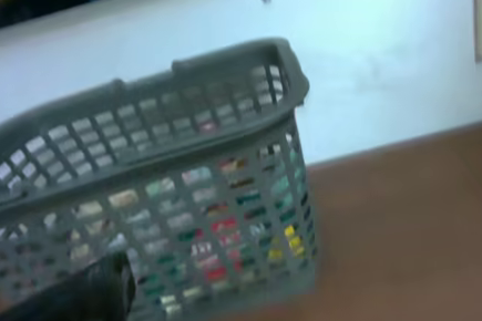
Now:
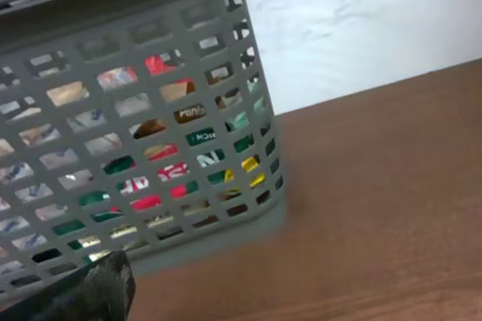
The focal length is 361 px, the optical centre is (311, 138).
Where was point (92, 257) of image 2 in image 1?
[160, 300]
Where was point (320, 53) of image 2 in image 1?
[341, 115]
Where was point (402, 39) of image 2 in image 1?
[413, 104]
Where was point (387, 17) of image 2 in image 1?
[400, 86]
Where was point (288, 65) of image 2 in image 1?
[312, 124]
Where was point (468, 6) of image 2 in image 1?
[471, 78]
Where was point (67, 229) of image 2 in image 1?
[145, 280]
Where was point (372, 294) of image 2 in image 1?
out of view
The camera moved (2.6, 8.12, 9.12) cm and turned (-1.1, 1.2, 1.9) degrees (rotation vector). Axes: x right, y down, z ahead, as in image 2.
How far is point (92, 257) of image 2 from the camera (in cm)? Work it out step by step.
In image 1: (160, 300)
Lens distortion: small
Corrected for the turn = (160, 300) rotated by (1.1, -1.2, -1.9) degrees = (158, 298)
Disparity in x = 158 - 92 = 66 px
Pixels from centre = 158 - 311 = -153 px
Depth = (focal length * move right - pixels from centre * move ahead) / disparity = (361 * 2.6 - (-153) * 9.12) / 66 = (938.6 - (-1395.36)) / 66 = 2333.96 / 66 = 35.4 cm
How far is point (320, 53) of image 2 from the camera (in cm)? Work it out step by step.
In image 1: (341, 115)
Lens distortion: small
Corrected for the turn = (341, 115) rotated by (1.1, -1.2, -1.9) degrees = (333, 107)
Disparity in y = 107 - 53 = 54 px
Pixels from centre = 107 - 138 = -31 px
Depth = (focal length * move down - pixels from centre * move ahead) / disparity = (361 * 8.12 - (-31) * 9.12) / 54 = (2931.32 - (-282.72)) / 54 = 3214.04 / 54 = 59.5 cm
